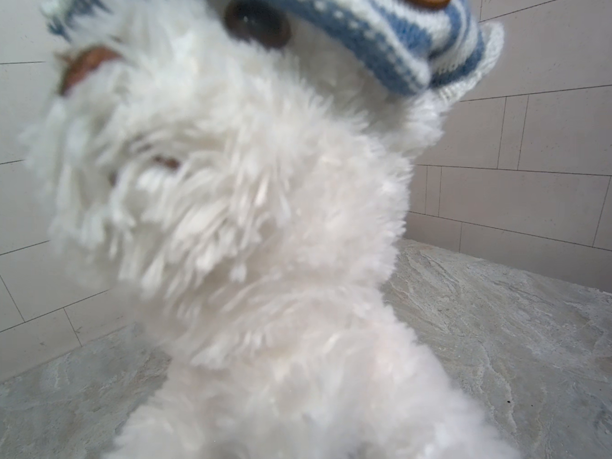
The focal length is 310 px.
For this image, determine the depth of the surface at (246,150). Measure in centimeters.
5.7cm
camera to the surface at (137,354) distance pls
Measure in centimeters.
51.9cm
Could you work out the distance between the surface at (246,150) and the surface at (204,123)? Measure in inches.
0.3in
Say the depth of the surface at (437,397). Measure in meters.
0.082m
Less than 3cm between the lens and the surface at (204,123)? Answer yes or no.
no
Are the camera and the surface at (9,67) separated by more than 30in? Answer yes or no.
no
